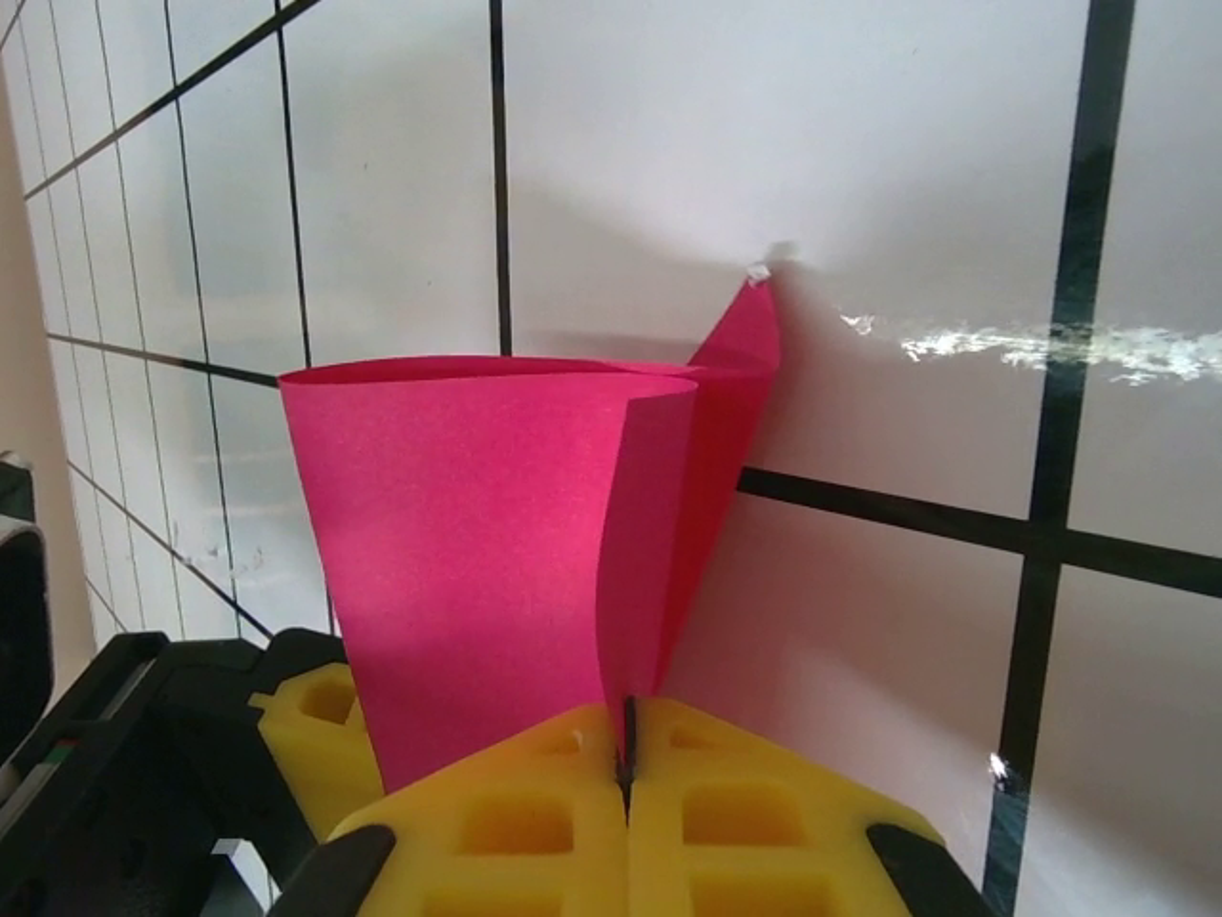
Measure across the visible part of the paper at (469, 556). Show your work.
Actual span ≈ 5.8 cm
Edges: (329, 584), (726, 506)
Apparent span = sqrt((726 - 329)^2 + (584 - 506)^2) = 405 px
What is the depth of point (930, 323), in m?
0.088
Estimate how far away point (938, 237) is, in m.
0.086
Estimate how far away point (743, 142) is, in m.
0.103
